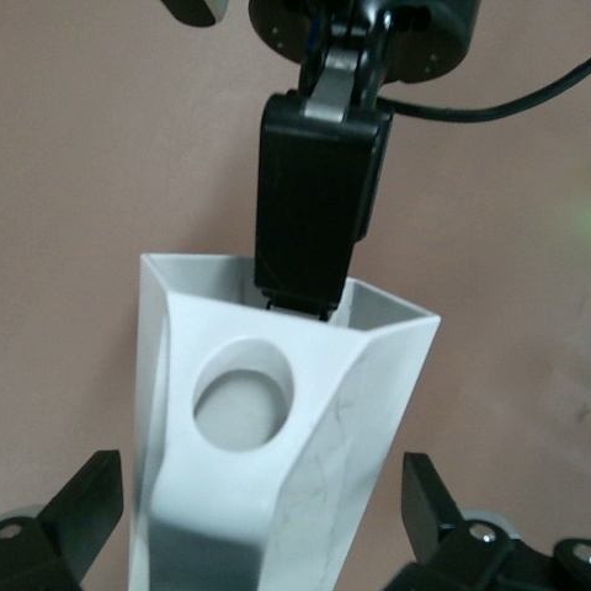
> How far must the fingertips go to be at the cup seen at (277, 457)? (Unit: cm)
3.8
